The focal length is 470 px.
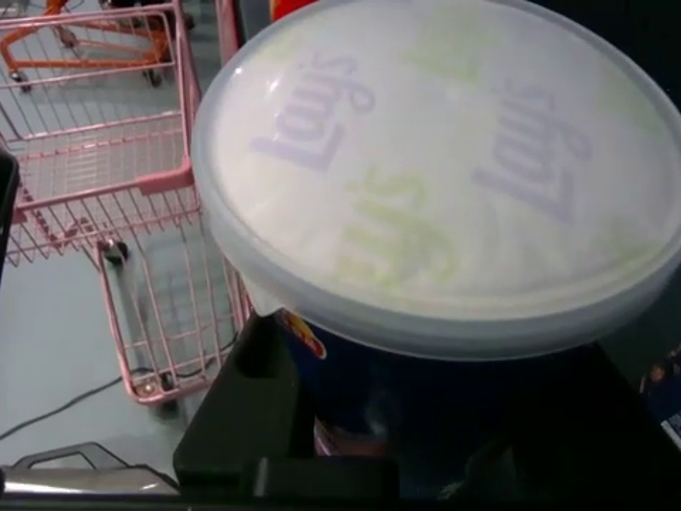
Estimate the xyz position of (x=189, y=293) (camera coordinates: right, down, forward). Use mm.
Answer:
(-449, 112, 1416)

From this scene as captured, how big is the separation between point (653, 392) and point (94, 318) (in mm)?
1489

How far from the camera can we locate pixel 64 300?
1.47 meters

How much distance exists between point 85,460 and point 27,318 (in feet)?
2.19

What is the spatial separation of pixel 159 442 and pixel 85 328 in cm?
44.9

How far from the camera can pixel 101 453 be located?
986 millimetres

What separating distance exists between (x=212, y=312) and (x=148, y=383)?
0.25 m

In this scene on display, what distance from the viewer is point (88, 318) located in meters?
1.42

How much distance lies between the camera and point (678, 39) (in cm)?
31.1

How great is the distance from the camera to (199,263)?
146.4 centimetres

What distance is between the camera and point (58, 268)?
1.54 m

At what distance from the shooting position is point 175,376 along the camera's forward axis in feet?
3.94

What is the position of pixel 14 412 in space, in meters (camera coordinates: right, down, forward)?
(-0.849, 0.410, 1.256)

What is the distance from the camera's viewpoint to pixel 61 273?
153.0cm

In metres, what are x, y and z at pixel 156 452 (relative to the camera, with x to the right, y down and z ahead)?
(-0.444, 0.477, 1.151)

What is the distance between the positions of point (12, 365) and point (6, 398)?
0.10 metres

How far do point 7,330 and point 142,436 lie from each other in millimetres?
587

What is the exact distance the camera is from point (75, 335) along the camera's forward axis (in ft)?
4.54
